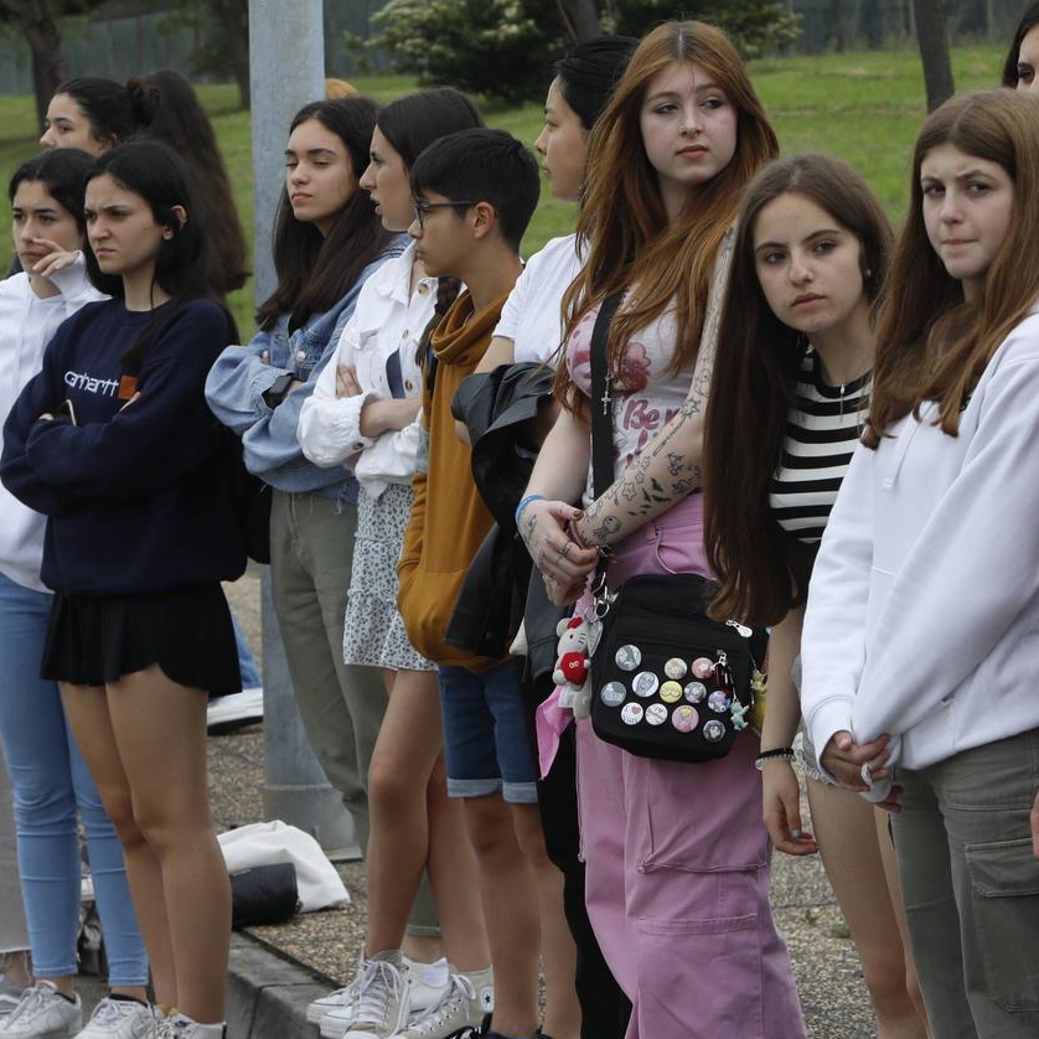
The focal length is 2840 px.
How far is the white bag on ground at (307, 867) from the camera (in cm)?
795.7
